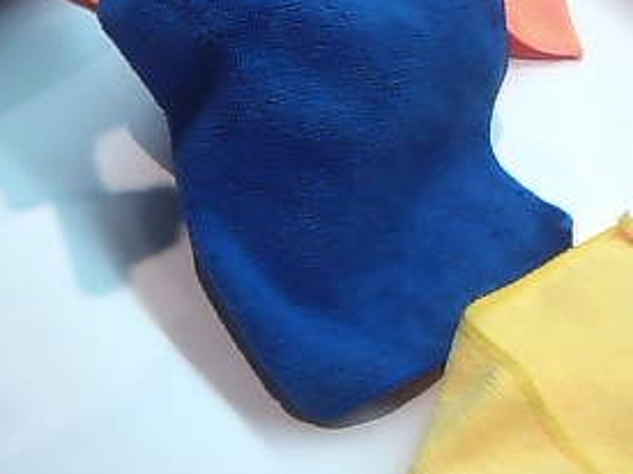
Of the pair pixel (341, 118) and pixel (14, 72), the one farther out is pixel (14, 72).
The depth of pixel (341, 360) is 37.2 cm.
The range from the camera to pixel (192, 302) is 40.1 cm.
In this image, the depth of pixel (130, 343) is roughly 38.7 cm.
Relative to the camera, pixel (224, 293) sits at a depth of 37.9 cm.
